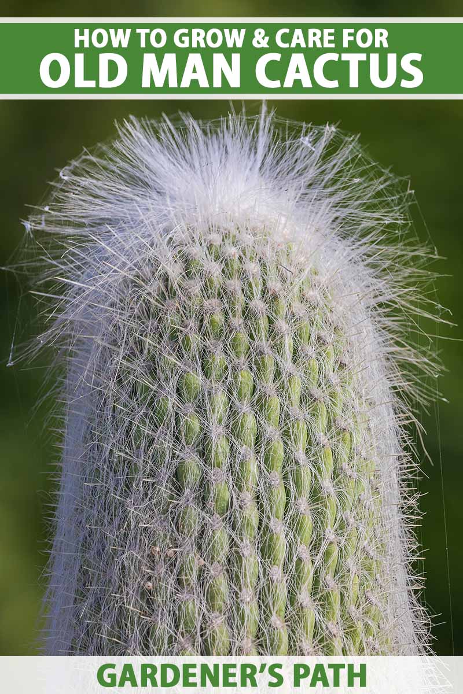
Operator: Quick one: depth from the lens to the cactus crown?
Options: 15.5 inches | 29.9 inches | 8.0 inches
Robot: 15.5 inches
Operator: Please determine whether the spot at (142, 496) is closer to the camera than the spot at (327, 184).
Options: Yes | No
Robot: Yes
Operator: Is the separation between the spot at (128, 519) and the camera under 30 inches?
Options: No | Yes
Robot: Yes
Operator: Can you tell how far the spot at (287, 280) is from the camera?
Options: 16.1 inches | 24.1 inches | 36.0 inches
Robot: 16.1 inches
